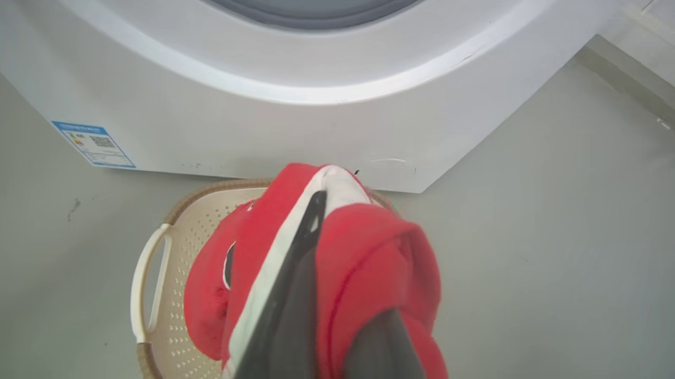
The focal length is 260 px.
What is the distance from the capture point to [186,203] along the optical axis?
0.311 m

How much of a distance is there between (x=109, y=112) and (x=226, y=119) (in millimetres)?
149

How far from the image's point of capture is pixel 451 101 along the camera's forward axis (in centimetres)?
31.9

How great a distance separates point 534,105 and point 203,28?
1.021m

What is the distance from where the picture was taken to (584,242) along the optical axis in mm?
609

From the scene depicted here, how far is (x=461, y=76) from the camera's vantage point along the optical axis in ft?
0.941

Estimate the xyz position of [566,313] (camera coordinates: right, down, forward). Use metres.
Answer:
(0.470, 0.270, 0.508)

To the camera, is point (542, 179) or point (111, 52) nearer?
point (111, 52)

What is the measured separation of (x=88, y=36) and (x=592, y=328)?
0.927 meters

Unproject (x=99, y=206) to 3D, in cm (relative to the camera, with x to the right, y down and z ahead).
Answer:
(-40.5, 4.0, 43.0)

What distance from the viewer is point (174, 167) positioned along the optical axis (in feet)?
1.448

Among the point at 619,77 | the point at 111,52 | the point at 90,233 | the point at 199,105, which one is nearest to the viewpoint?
the point at 111,52

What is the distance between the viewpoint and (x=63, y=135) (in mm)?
361

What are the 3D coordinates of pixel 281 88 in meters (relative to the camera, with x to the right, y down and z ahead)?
(-0.067, -0.115, 0.316)

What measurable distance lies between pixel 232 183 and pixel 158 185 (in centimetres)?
22.6

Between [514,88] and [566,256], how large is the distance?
50.7 cm

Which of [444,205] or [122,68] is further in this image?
[444,205]

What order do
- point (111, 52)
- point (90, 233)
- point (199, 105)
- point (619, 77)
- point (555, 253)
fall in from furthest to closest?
point (619, 77) → point (555, 253) → point (90, 233) → point (199, 105) → point (111, 52)

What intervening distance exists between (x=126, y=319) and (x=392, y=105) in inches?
18.90

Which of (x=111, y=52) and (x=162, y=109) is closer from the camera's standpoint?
(x=111, y=52)

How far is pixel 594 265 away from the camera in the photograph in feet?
1.905

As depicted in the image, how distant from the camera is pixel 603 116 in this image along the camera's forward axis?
94.5 centimetres

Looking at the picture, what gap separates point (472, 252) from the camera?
53.5 centimetres
